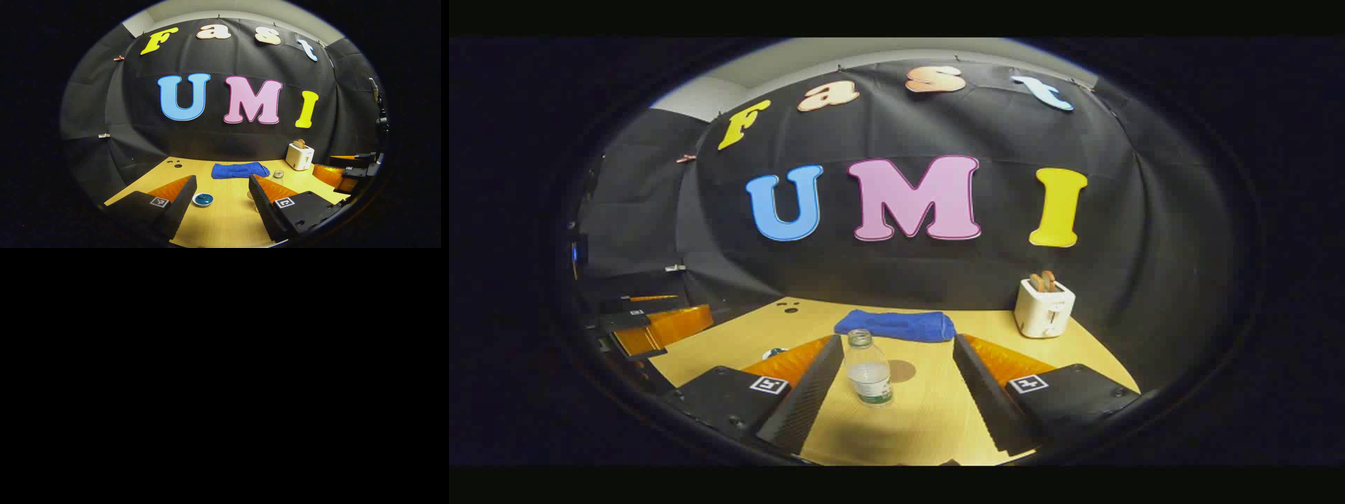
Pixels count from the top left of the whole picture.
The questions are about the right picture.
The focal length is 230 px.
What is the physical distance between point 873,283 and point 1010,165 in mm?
646

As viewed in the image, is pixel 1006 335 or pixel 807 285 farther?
pixel 807 285

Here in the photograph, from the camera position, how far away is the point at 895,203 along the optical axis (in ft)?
2.272

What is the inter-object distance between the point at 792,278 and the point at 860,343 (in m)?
0.655

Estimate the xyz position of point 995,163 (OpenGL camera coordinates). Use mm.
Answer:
(320, 386, -585)

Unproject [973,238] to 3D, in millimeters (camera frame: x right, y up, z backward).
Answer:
(260, 128, -692)

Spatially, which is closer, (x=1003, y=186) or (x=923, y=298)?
(x=1003, y=186)

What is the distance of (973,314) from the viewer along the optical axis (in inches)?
30.74

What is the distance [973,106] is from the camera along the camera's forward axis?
1.692ft

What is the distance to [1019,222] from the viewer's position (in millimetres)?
638

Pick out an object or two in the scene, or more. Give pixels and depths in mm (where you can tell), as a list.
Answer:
- bottle (867, 372): 327 mm
- teacup (775, 352)
- round brown coaster (901, 369): 506 mm

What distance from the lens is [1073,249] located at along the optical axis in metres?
0.621

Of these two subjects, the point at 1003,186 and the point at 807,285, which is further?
the point at 807,285

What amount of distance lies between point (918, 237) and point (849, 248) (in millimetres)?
239

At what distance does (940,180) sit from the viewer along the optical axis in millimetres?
642

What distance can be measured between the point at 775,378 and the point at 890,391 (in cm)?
35.4

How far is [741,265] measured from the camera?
86.2 centimetres

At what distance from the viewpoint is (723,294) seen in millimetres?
809
